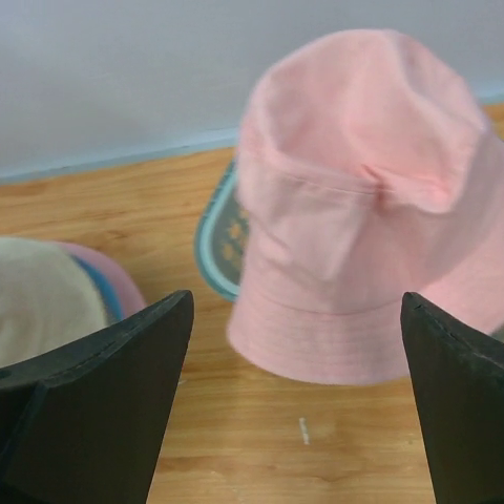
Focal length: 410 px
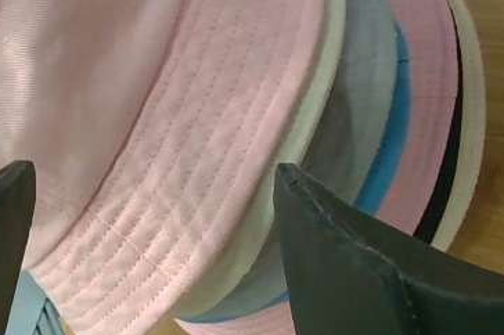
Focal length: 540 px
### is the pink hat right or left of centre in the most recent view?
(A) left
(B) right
(A) left

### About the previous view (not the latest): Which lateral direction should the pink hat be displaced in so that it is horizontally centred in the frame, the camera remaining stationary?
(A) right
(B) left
(B) left

